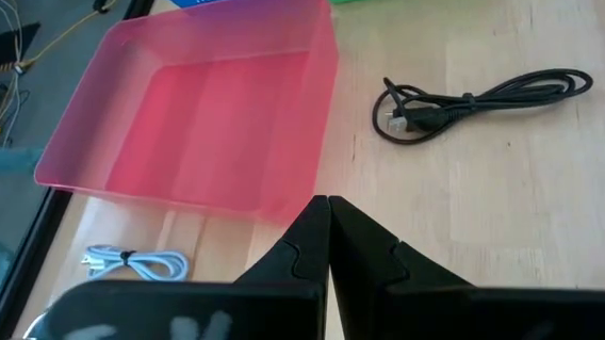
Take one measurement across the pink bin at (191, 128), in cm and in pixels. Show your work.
True size: about 18.9 cm
Edges: (173, 205), (203, 6)
Size in the image = sqrt((203 - 173)^2 + (205 - 6)^2) = 201 px
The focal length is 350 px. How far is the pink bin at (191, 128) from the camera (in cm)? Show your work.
Distance from the camera = focal length * true size / size in the image = 350 * 18.9 / 201 = 32.9 cm
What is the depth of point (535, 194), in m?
0.206
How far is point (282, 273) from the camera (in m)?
0.060
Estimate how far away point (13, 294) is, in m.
0.331
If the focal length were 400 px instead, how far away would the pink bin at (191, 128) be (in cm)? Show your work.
Distance from the camera = focal length * true size / size in the image = 400 * 18.9 / 201 = 37.6 cm
